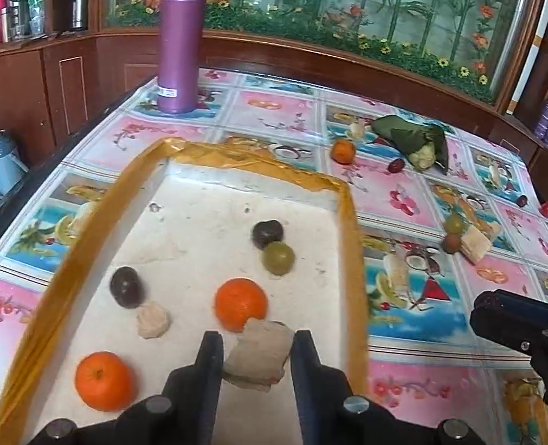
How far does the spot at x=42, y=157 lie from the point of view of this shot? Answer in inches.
50.6 inches or so.
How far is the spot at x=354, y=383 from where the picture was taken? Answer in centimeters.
I'd say 17.6 centimeters.
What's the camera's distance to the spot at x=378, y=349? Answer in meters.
Roughly 0.224 meters.
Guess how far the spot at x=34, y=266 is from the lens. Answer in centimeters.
Depth: 21.7 centimeters.
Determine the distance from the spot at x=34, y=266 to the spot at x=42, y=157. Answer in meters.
My estimate is 1.442 meters.
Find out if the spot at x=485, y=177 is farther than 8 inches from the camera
yes
